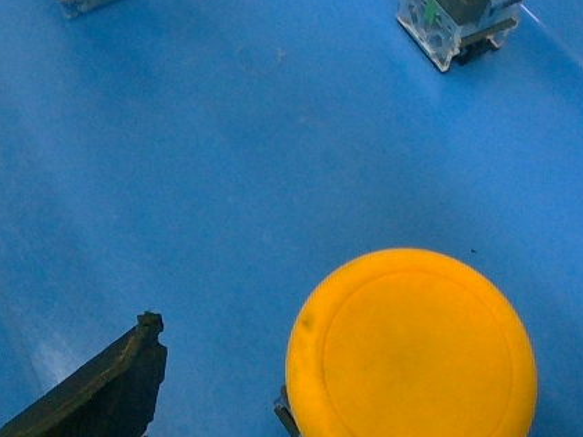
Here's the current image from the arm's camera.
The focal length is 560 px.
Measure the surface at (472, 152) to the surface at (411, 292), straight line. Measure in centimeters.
11.2 cm
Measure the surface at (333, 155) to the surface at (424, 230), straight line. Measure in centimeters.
3.9 cm
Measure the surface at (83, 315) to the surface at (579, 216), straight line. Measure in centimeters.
15.4 cm
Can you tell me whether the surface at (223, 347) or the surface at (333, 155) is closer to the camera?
The surface at (223, 347)
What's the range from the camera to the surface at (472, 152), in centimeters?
18.3 cm
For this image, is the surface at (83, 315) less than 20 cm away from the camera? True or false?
True
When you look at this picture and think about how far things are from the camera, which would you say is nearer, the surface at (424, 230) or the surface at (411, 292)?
The surface at (411, 292)
